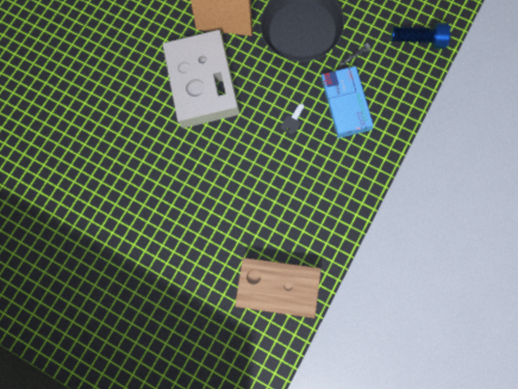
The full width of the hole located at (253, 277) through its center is 1.6 cm.
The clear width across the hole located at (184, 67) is 1.5 cm.
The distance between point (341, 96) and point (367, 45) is 7.8 cm.
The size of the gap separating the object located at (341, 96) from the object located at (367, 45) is 1.1 cm.
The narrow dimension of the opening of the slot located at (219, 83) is 1.0 cm.
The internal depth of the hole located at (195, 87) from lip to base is 0.6 cm.
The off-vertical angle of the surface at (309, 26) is 90°.
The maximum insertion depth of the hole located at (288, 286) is 0.4 cm.
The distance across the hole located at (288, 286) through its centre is 1.0 cm.
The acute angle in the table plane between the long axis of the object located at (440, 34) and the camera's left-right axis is 5°.
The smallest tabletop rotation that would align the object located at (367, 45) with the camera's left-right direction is 32°.
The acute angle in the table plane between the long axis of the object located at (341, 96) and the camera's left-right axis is 78°.
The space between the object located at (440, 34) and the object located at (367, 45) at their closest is 2.6 cm.
